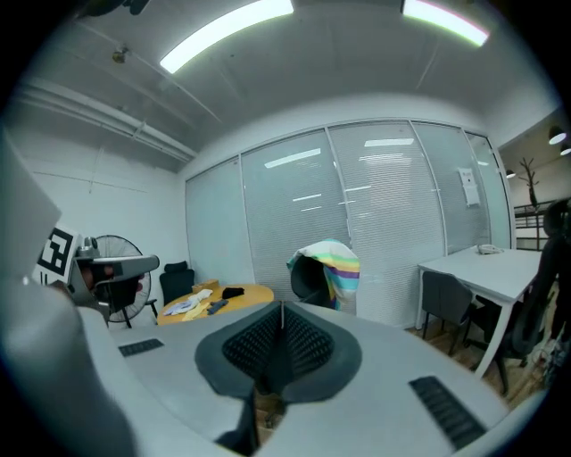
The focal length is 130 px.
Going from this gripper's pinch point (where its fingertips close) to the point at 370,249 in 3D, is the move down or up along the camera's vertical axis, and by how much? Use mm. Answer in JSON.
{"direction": "down", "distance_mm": 101}

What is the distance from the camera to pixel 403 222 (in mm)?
1045

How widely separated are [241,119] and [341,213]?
1.872 metres

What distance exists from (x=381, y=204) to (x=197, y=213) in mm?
2225

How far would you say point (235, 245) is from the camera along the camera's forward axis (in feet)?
4.973

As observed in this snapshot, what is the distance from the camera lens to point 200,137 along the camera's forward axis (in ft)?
5.714

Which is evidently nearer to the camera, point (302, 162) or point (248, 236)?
point (302, 162)

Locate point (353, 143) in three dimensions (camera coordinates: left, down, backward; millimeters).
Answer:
(-708, -937, -1171)

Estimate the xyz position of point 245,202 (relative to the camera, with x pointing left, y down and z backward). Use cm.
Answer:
(45.7, -35.1, -148.4)

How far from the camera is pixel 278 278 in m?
1.371

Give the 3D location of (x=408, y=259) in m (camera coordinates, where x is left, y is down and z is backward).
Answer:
(-1.180, 0.254, -1.027)

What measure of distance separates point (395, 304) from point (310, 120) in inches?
87.38

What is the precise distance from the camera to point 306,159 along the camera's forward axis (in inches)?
51.40

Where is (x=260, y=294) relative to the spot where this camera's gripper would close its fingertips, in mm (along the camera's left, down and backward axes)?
(219, 483, -1007)

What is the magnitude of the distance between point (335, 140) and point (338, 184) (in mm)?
508

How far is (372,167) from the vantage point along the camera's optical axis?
1.126 metres

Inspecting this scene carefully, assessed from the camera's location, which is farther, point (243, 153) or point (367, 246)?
point (243, 153)

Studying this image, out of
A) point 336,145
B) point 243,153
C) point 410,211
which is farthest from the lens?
point 243,153

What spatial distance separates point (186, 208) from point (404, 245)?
2776 millimetres

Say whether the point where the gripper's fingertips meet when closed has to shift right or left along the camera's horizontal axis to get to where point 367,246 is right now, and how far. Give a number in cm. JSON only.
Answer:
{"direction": "right", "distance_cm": 76.4}

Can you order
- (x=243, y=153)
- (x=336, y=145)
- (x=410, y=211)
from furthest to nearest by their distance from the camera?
(x=243, y=153), (x=336, y=145), (x=410, y=211)

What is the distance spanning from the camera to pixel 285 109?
1.368 meters

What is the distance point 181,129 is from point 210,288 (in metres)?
2.734

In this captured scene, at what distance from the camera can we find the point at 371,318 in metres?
1.111

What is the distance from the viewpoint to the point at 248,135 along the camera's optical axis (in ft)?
4.908

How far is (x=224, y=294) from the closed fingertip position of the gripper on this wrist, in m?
1.196
